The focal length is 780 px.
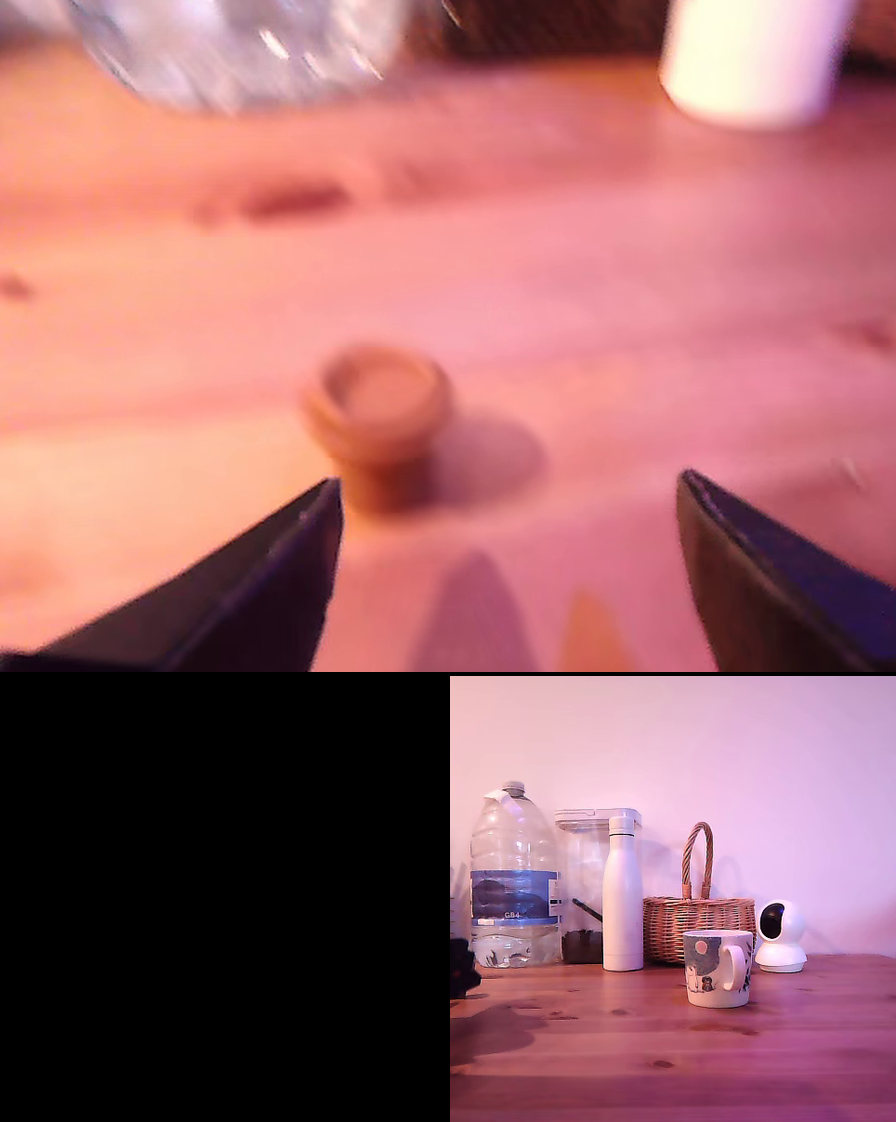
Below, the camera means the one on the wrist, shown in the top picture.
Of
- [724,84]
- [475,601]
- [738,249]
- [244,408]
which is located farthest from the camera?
[724,84]

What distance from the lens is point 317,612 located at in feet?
0.392

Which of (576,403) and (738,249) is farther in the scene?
(738,249)

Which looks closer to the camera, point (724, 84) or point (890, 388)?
point (890, 388)

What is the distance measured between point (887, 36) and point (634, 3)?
120 millimetres

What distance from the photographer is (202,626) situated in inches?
3.43

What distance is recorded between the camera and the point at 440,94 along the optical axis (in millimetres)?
341

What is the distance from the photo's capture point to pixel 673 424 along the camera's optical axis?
7.39 inches

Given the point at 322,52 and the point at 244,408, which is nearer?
the point at 244,408

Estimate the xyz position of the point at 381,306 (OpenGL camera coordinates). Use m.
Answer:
(-0.019, 0.008, -0.223)

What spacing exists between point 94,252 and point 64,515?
0.337ft

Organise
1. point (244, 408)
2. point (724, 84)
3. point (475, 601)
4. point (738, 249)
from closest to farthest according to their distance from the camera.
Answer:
point (475, 601) < point (244, 408) < point (738, 249) < point (724, 84)

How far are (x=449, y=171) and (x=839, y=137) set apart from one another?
15.6cm

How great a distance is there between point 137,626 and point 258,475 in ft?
0.293

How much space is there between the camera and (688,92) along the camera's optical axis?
0.334 m

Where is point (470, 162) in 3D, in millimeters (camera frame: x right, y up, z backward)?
(8, 64, -289)

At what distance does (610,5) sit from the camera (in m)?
0.380

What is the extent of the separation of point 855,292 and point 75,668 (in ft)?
0.725

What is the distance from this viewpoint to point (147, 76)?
13.52 inches

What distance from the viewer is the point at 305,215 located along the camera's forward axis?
0.262 m

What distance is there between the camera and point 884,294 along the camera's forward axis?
0.736 feet

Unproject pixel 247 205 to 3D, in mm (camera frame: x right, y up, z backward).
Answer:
(-68, 45, -268)

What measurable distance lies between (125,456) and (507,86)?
239 millimetres
